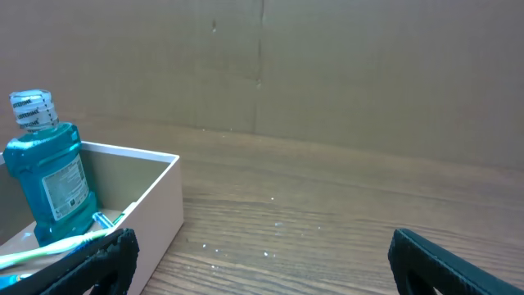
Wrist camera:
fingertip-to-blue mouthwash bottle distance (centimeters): 27
